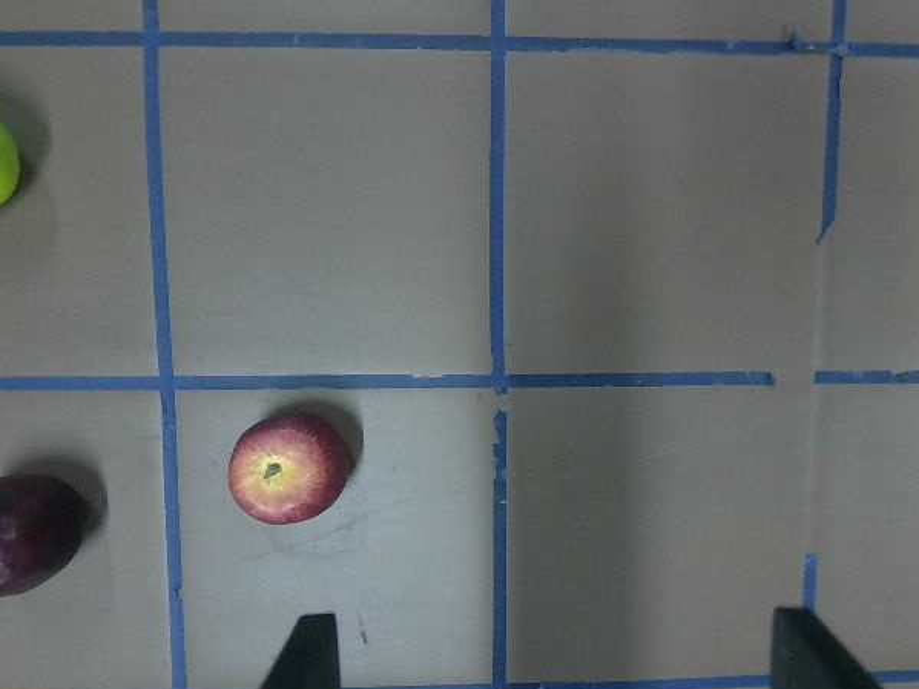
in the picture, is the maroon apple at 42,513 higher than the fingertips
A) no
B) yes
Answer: B) yes
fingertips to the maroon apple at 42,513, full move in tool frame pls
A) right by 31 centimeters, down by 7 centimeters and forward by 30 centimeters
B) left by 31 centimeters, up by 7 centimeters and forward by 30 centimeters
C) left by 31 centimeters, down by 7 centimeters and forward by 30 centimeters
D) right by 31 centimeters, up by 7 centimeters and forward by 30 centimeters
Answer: C) left by 31 centimeters, down by 7 centimeters and forward by 30 centimeters
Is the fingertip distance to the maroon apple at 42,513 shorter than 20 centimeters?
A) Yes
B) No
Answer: B) No
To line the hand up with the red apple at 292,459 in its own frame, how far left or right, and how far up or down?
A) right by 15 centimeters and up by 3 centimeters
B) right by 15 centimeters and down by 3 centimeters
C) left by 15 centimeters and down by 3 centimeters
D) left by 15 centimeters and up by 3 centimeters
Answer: C) left by 15 centimeters and down by 3 centimeters
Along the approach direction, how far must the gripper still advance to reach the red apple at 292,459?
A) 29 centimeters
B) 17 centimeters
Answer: A) 29 centimeters
